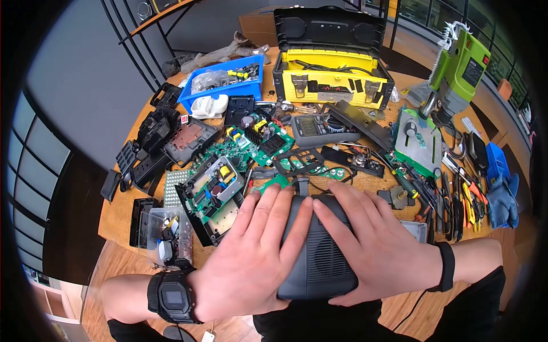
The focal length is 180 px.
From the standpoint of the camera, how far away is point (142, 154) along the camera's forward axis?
393mm

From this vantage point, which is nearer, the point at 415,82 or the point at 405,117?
the point at 405,117

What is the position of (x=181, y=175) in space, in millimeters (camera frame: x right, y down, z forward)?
(-269, 0, 448)

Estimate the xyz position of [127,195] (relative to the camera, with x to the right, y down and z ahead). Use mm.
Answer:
(-536, 72, 464)

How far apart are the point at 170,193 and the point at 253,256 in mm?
382

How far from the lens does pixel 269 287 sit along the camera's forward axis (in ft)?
0.490

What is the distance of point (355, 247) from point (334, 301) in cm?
9.4

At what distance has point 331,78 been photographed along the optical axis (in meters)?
0.411

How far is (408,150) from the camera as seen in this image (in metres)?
0.370

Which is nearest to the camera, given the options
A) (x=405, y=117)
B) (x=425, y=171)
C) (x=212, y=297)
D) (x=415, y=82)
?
(x=212, y=297)

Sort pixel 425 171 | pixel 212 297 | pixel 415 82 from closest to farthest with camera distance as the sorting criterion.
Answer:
pixel 212 297 → pixel 425 171 → pixel 415 82

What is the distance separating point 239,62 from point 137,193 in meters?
0.625

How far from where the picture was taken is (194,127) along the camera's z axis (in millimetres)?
498

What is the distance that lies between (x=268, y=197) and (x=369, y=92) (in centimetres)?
44.5

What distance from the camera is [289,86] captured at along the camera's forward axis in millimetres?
459

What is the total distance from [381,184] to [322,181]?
153 millimetres

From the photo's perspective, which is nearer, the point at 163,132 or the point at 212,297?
the point at 212,297

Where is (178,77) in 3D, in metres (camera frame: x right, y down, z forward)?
(-0.725, -0.733, 1.006)

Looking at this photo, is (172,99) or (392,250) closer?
(392,250)

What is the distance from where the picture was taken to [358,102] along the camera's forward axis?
46.4cm

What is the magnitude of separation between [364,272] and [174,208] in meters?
0.442

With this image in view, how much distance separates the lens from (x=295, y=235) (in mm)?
164

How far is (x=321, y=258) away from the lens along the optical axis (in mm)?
177
